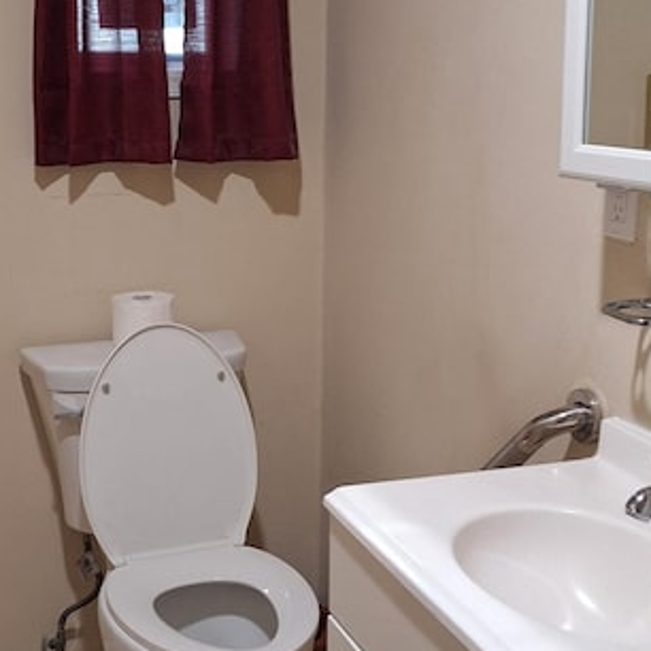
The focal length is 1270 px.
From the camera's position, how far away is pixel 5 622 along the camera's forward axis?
9.06 ft

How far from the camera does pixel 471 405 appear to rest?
2197 millimetres

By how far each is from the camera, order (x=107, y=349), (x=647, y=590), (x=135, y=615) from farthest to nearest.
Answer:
(x=107, y=349) → (x=135, y=615) → (x=647, y=590)

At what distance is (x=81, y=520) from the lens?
2573 millimetres

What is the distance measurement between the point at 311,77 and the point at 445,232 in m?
0.68

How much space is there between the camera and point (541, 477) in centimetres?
172

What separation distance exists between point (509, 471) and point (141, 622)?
0.78 meters

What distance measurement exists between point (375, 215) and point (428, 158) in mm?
280

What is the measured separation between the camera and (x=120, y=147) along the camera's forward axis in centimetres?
260

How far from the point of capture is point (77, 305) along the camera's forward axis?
8.78 feet

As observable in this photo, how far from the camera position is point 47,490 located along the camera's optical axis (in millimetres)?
2740

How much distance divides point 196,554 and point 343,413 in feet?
1.68

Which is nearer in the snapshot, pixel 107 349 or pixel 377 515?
pixel 377 515

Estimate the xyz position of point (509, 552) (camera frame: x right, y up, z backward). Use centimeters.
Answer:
(23, -28, -161)

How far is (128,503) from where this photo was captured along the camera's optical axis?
2.45m

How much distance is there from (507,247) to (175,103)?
0.93 m

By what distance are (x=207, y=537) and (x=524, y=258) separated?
0.92 metres

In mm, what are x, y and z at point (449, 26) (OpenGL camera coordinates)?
(214, 516, -2189)

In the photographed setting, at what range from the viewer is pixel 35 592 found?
2774 millimetres

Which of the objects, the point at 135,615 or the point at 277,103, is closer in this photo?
the point at 135,615

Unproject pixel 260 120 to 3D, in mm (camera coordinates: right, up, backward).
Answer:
(-137, 434, -2661)

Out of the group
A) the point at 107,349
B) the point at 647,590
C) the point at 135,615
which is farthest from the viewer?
the point at 107,349

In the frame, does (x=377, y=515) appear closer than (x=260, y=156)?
Yes
